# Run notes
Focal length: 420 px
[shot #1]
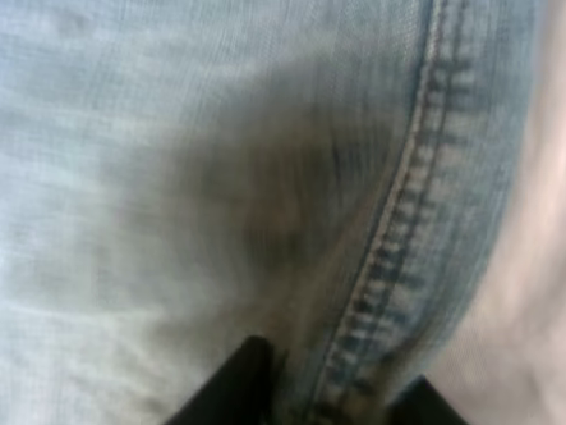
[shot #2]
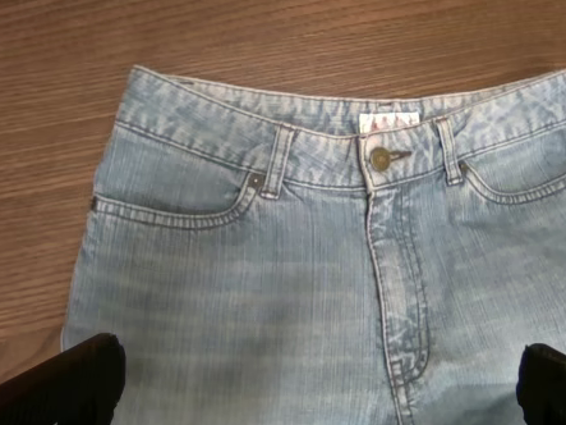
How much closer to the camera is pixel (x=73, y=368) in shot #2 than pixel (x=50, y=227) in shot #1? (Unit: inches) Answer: 2.1 inches.
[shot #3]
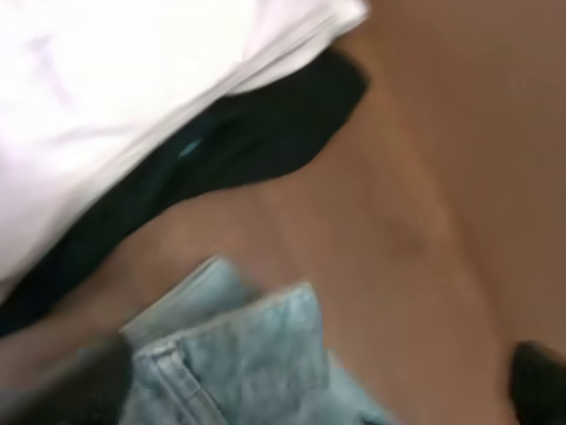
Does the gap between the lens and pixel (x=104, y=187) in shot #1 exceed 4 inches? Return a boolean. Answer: True
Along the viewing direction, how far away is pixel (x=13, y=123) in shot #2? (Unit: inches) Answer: Around 11.6 inches.
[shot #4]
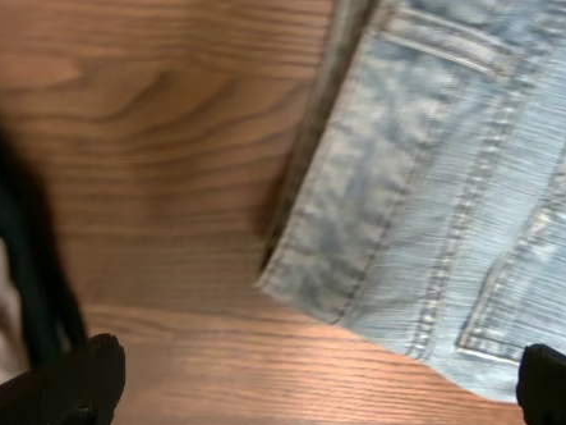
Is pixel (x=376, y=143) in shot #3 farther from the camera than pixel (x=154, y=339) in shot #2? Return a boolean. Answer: True
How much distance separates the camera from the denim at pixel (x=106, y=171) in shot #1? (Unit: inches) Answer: Around 5.1 inches.
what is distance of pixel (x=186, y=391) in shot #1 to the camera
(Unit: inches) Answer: Around 5.2 inches.
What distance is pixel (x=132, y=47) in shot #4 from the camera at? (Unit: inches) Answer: Around 7.5 inches.
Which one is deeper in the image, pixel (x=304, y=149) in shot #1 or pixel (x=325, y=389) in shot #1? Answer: Pixel (x=304, y=149) in shot #1.
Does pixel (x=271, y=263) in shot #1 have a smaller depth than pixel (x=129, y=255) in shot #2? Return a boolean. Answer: True
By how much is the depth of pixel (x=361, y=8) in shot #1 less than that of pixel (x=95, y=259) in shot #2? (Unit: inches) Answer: 7.4 inches.
